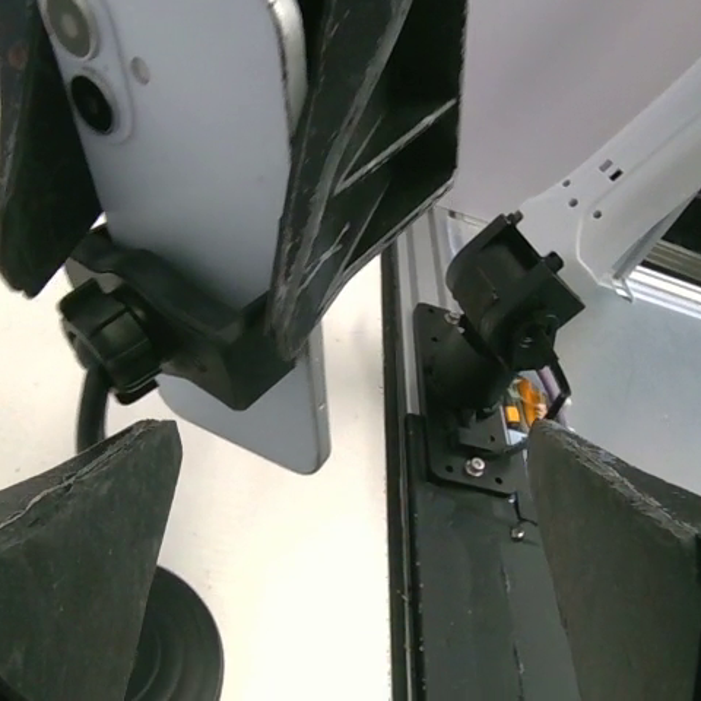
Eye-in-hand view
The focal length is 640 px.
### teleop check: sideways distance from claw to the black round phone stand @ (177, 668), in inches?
Left 3.3 in

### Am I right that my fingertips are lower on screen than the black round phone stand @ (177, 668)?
No

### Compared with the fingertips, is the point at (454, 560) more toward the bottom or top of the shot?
Bottom

